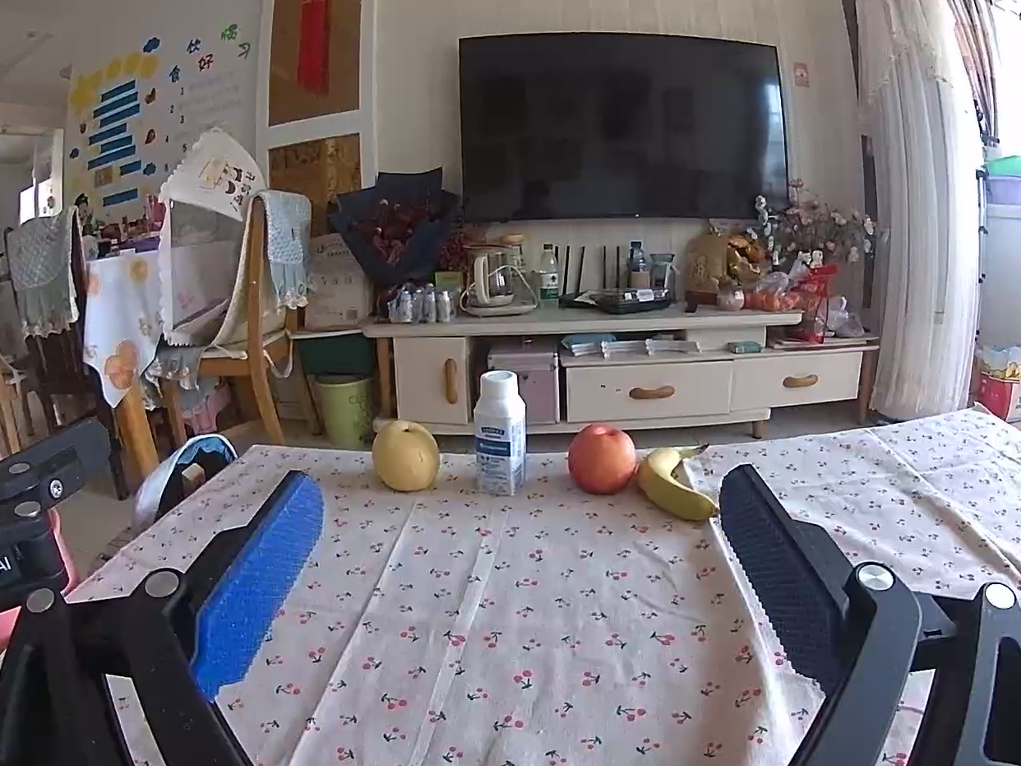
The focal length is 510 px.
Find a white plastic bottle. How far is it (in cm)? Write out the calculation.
Position in the image: (501, 431)
Edges: (474, 433), (526, 433)
Apparent size = 526 - 474 = 52 px
Physical size: about 5.6 cm
Depth = focal length * physical size / apparent size = 510 * 5.6 / 52 = 54.9 cm
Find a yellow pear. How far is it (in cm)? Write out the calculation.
Position in the image: (406, 455)
Edges: (406, 420), (406, 492)
Apparent size = 492 - 420 = 72 px
Physical size: about 8.2 cm
Depth = focal length * physical size / apparent size = 510 * 8.2 / 72 = 58.1 cm
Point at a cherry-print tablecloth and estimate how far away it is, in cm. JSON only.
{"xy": [562, 629], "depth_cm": 33.6}
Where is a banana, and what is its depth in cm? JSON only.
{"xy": [675, 486], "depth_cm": 48.3}
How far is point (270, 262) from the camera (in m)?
1.365
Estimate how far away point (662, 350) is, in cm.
159.2
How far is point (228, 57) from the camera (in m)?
1.703
